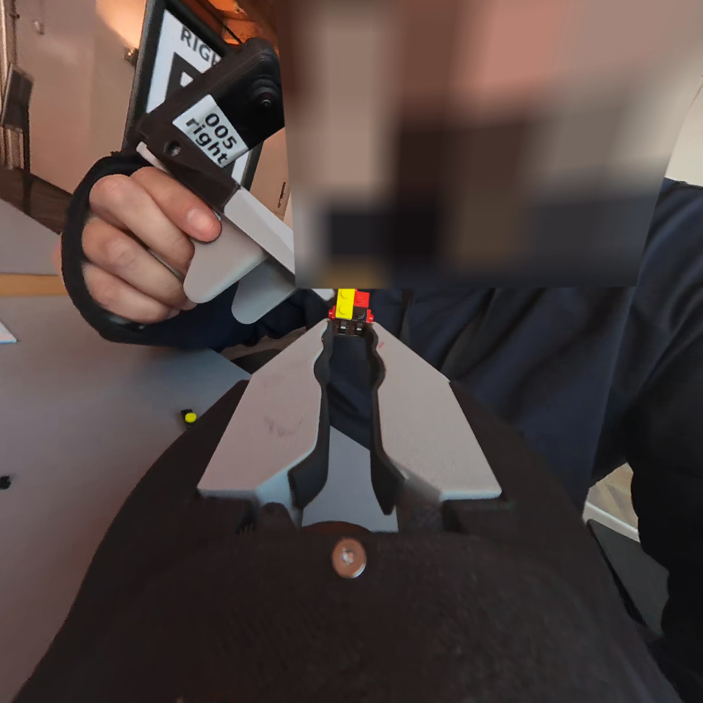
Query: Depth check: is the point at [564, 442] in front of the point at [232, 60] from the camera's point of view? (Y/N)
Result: N
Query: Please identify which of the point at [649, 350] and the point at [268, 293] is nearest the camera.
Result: point at [268, 293]
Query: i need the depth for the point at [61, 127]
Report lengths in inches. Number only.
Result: 158.6
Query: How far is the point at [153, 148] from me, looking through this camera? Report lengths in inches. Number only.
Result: 5.6
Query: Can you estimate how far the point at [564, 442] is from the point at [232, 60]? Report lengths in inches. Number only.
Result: 13.9
